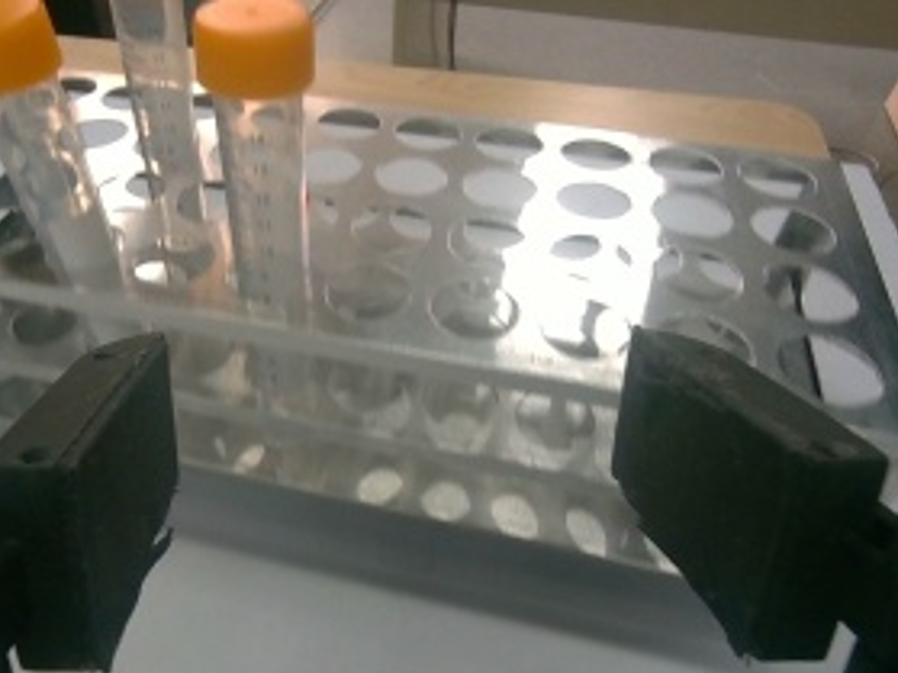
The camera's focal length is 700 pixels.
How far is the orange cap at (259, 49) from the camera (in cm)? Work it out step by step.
Real span ≈ 1.9 cm
Edge pixels: (197, 49), (313, 49)
Span in pixels = 313 - 197 = 116 px
Distance = focal length * real span / span in pixels = 700 * 1.9 / 116 = 11.5 cm
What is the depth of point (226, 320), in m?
0.150
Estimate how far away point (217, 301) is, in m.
0.154
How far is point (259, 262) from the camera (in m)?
0.147
